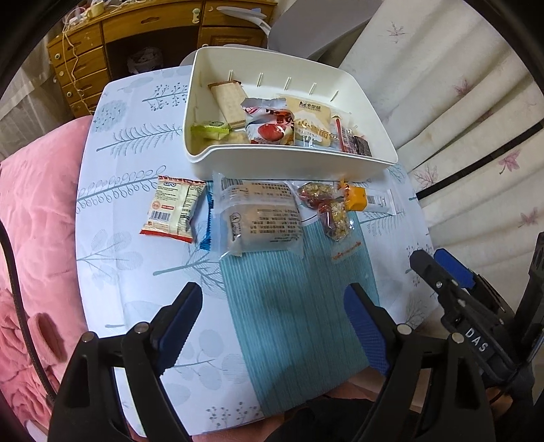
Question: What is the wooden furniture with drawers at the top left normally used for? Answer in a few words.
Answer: storing things

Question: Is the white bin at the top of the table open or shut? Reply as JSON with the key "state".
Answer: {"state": "open"}

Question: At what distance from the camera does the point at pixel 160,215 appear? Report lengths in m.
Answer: 0.229 m

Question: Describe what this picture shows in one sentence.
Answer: Black gripper jaws reach in over a table with a patterned cloth and a teal strip, where several packaged items lie near a white bin holding more packets, with a pink seat on the left and a pale curtain on the right.

